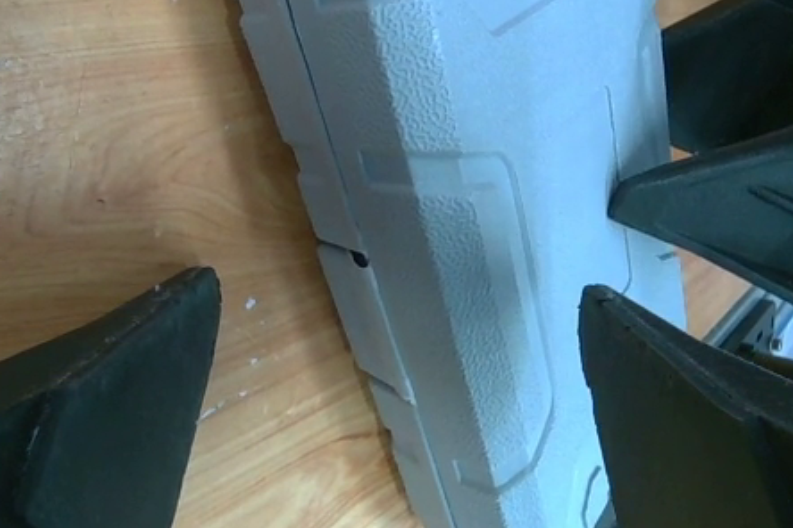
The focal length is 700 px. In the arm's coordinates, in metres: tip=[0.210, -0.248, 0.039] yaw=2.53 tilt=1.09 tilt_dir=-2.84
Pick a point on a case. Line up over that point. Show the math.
Case: pixel (477, 182)
Going straight down, the gripper lands at: (395, 292)
Gap right in the picture ≈ 0.005 m
Gap up in the picture ≈ 0.024 m
Picture right, in the arm's axes = (cos(yaw), sin(yaw)) = (cos(2.53), sin(2.53)) = (-0.819, 0.574)
Picture up, in the arm's axes = (-sin(yaw), cos(yaw)) = (-0.574, -0.819)
Move = gap right × picture right + gap up × picture up = 0.005 × (-0.819, 0.574) + 0.024 × (-0.574, -0.819) = (-0.018, -0.017) m
Target = tip + move = (0.210, -0.248) + (-0.018, -0.017) = (0.192, -0.265) m
Distance to move = √((-0.018)² + (-0.017)²) = 0.025 m
Already lined up (within 0.02 m)? 0.025 ≥ 0.02, so no
